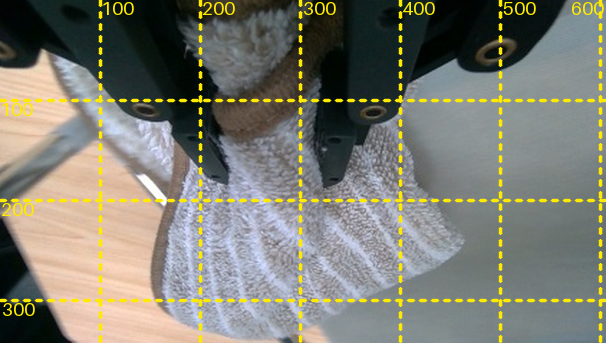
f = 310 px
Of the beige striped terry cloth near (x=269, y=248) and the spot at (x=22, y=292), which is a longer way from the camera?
Depth comparison of the beige striped terry cloth near (x=269, y=248) and the spot at (x=22, y=292): the farther is the spot at (x=22, y=292).
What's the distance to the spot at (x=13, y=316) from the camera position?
The range from the camera to the spot at (x=13, y=316) is 1551 mm.
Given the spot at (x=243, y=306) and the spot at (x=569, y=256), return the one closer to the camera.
Measured from the camera, the closer of the spot at (x=243, y=306) and the spot at (x=569, y=256) is the spot at (x=243, y=306).
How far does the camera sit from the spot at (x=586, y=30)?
The camera's distance to the spot at (x=586, y=30) comes out to 99 mm.
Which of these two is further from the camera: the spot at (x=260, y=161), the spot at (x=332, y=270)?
Measured from the camera, the farther of the spot at (x=260, y=161) and the spot at (x=332, y=270) is the spot at (x=332, y=270).
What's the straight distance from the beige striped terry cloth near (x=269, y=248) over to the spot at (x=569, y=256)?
Measured point to point, the beige striped terry cloth near (x=269, y=248) and the spot at (x=569, y=256) are 157 mm apart.
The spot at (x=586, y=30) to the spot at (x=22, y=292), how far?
In the real scene, the spot at (x=586, y=30) and the spot at (x=22, y=292) are separated by 2218 mm, point to point.
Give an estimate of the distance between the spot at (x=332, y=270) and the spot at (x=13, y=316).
The actual distance between the spot at (x=332, y=270) and the spot at (x=13, y=316) is close to 2142 mm.
